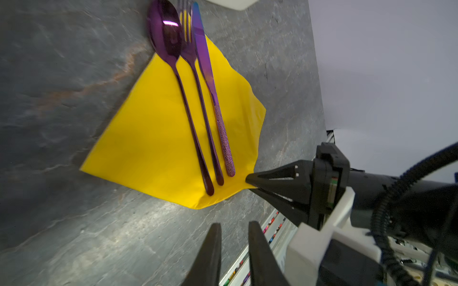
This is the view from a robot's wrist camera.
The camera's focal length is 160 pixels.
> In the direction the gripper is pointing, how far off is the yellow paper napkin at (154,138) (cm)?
approximately 8.9 centimetres
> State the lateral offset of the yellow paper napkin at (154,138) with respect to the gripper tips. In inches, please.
left by 3.1 inches
